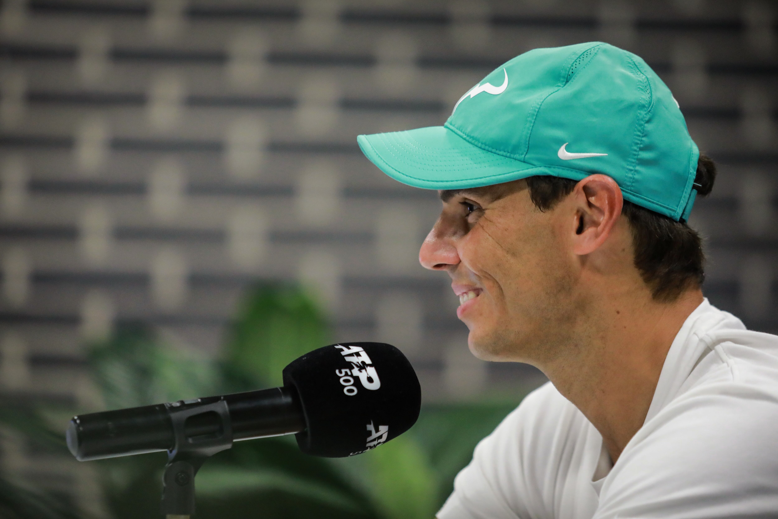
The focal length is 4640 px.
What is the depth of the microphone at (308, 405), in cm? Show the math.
Edges: (76, 458), (411, 364)
Physical span across the line of sight ~ 25.2 cm
Span in pixels = sqrt((411 - 76)**2 + (458 - 364)**2) = 348 px
Depth = focal length * physical span / span in pixels = 4640 * 25.2 / 348 = 336.0 cm
